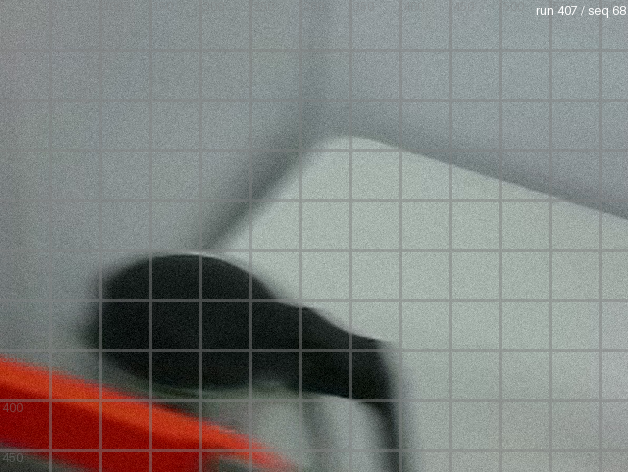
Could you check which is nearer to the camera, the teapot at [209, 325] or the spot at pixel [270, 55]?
teapot at [209, 325]
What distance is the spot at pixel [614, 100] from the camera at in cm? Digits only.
80.1
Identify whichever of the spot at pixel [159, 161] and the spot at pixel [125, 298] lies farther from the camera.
spot at pixel [159, 161]
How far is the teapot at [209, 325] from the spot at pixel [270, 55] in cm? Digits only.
28.8
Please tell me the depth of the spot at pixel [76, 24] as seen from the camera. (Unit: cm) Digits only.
49.8
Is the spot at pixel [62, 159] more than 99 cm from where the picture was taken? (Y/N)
N
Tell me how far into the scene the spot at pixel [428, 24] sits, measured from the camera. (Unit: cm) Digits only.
82.5
